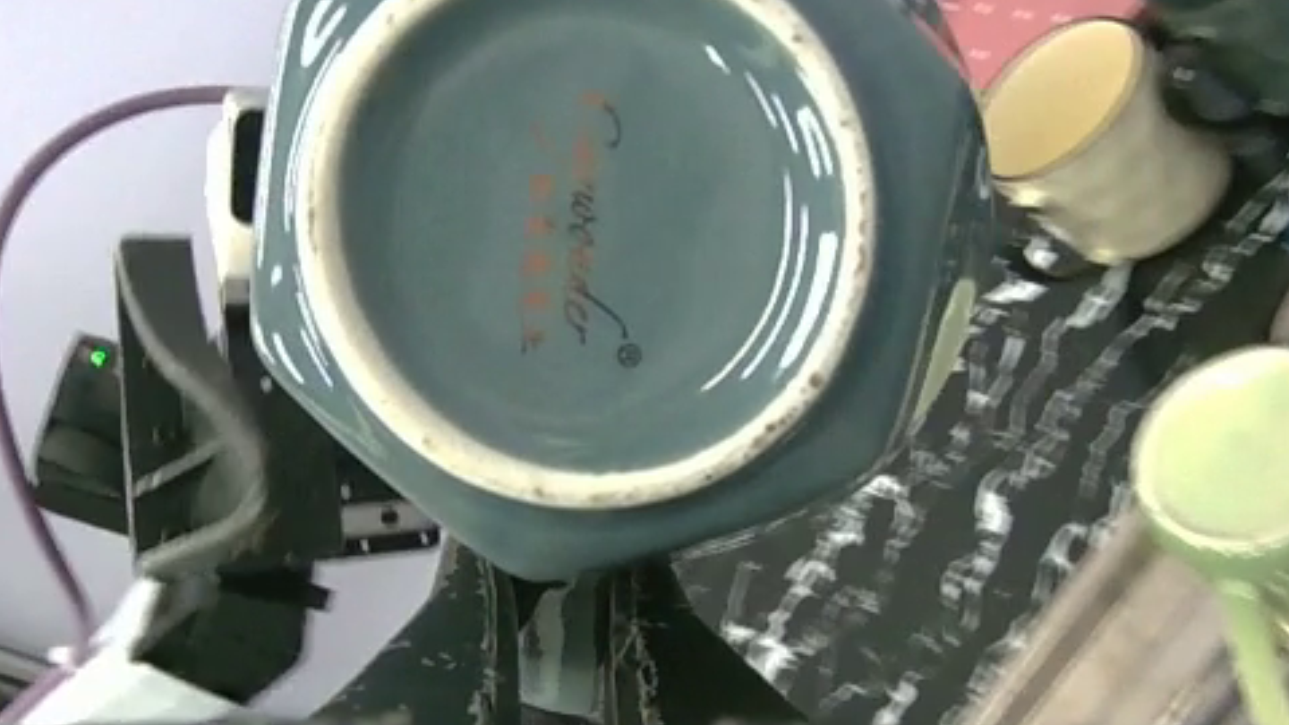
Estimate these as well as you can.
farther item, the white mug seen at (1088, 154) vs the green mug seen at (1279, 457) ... the white mug
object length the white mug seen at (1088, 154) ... 117 mm
